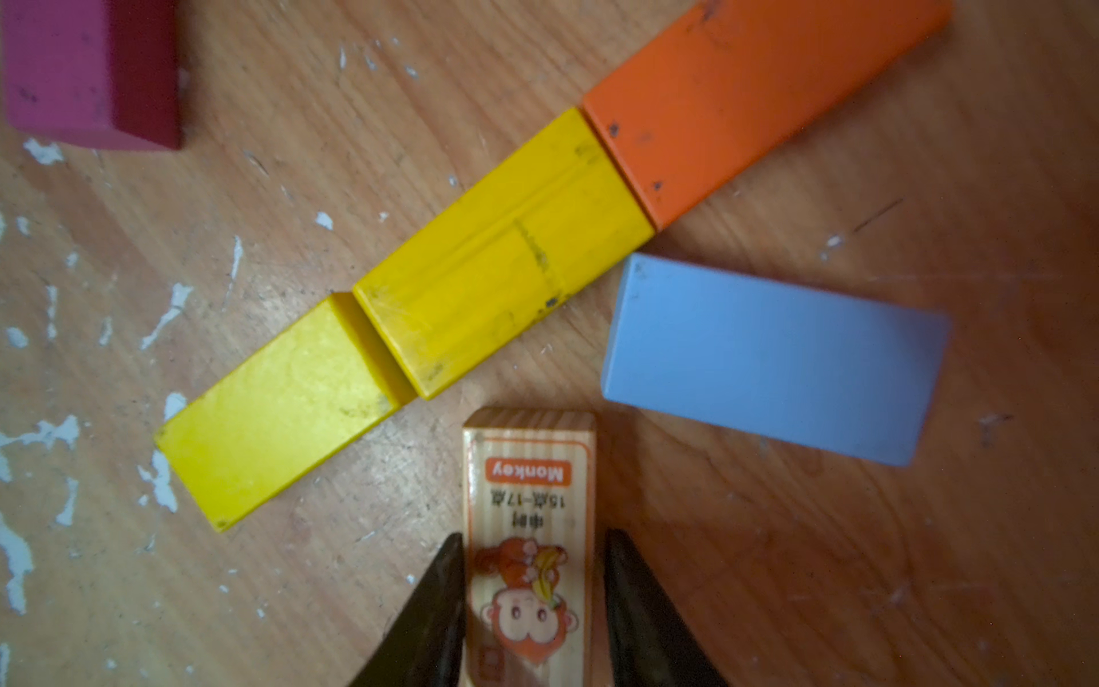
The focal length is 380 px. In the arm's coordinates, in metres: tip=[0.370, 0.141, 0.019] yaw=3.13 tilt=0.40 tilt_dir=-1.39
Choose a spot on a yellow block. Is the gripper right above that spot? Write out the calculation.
Yellow block: at (551, 220)
Where the gripper would land: (540, 554)
Offset right in the image ≈ 0.002 m
Offset up in the image ≈ 0.073 m
Image right, in the arm's axes = (cos(yaw), sin(yaw)) = (cos(3.13), sin(3.13)) = (-1.000, 0.012)
Image up, in the arm's axes = (-sin(yaw), cos(yaw)) = (-0.012, -1.000)
Move = offset right × image right + offset up × image up = 0.002 × (-1.000, 0.012) + 0.073 × (-0.012, -1.000) = (-0.003, -0.073) m
Target = tip + move = (0.370, 0.141) + (-0.003, -0.073) = (0.367, 0.068) m
Distance to move = √((-0.003)² + (-0.073)²) = 0.073 m
Lined up (within 0.02 m)? 0.073 ≥ 0.02, so no
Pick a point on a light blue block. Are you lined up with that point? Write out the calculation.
Light blue block: at (780, 361)
Where the gripper would land: (540, 554)
Offset right in the image ≈ 0.047 m
Offset up in the image ≈ 0.047 m
Image right, in the arm's axes = (cos(yaw), sin(yaw)) = (cos(3.13), sin(3.13)) = (-1.000, 0.012)
Image up, in the arm's axes = (-sin(yaw), cos(yaw)) = (-0.012, -1.000)
Move = offset right × image right + offset up × image up = 0.047 × (-1.000, 0.012) + 0.047 × (-0.012, -1.000) = (-0.048, -0.046) m
Target = tip + move = (0.370, 0.141) + (-0.048, -0.046) = (0.322, 0.095) m
Distance to move = √((-0.048)² + (-0.046)²) = 0.066 m
Lined up (within 0.02 m)? 0.066 ≥ 0.02, so no
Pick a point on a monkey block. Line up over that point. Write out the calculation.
Monkey block: at (528, 449)
Where the gripper would land: (540, 554)
Offset right in the image ≈ -0.002 m
Offset up in the image ≈ 0.028 m
Image right, in the arm's axes = (cos(yaw), sin(yaw)) = (cos(3.13), sin(3.13)) = (-1.000, 0.012)
Image up, in the arm's axes = (-sin(yaw), cos(yaw)) = (-0.012, -1.000)
Move = offset right × image right + offset up × image up = -0.002 × (-1.000, 0.012) + 0.028 × (-0.012, -1.000) = (0.002, -0.028) m
Target = tip + move = (0.370, 0.141) + (0.002, -0.028) = (0.372, 0.113) m
Distance to move = √(0.002² + (-0.028)²) = 0.028 m
Lined up before moving (within 0.02 m)? 0.028 ≥ 0.02, so no
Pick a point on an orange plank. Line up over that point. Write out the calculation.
Orange plank: at (746, 70)
Where the gripper would land: (540, 554)
Offset right in the image ≈ 0.038 m
Offset up in the image ≈ 0.097 m
Image right, in the arm's axes = (cos(yaw), sin(yaw)) = (cos(3.13), sin(3.13)) = (-1.000, 0.012)
Image up, in the arm's axes = (-sin(yaw), cos(yaw)) = (-0.012, -1.000)
Move = offset right × image right + offset up × image up = 0.038 × (-1.000, 0.012) + 0.097 × (-0.012, -1.000) = (-0.039, -0.097) m
Target = tip + move = (0.370, 0.141) + (-0.039, -0.097) = (0.331, 0.044) m
Distance to move = √((-0.039)² + (-0.097)²) = 0.105 m
Lined up before moving (within 0.02 m)? 0.105 ≥ 0.02, so no
